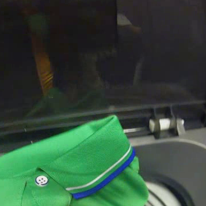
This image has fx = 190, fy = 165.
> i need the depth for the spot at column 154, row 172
18.2 cm
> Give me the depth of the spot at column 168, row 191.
19.5 cm
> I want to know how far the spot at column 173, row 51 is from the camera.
17.5 cm
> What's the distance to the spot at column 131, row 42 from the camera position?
16.7 cm
